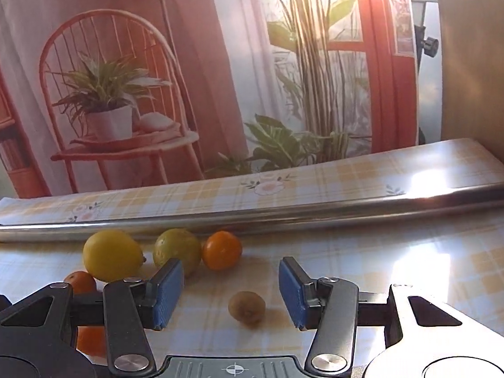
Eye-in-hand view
Question: Give me the width of the brown kiwi, please. Give it in cm. Number only.
Answer: 3.0

Question: The lemon near (x=112, y=256) is how far from the yellow fruit near (x=177, y=243), in cm? Number only.
Answer: 6.8

